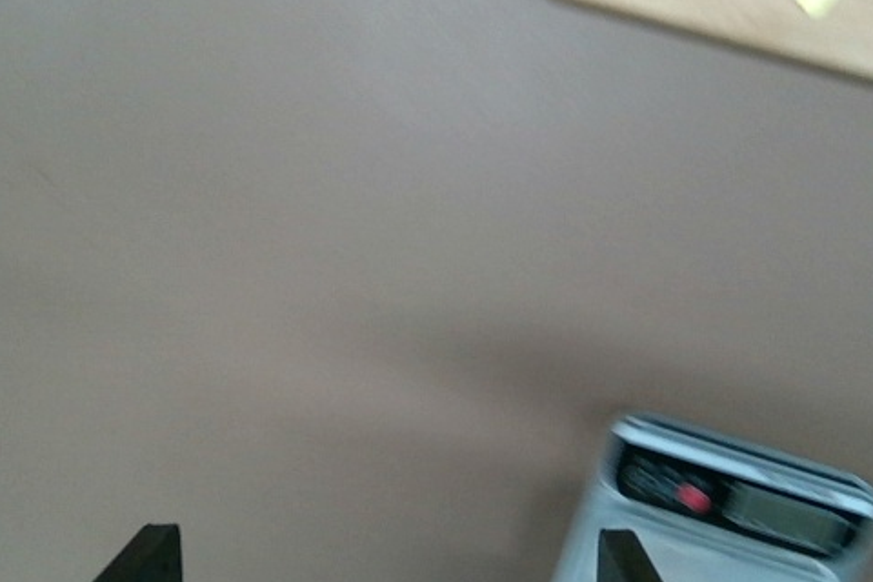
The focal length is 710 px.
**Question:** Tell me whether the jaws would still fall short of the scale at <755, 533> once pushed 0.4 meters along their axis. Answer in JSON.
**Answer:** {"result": false}

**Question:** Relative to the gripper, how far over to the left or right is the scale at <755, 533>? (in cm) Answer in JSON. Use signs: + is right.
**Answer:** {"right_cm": 18.0}

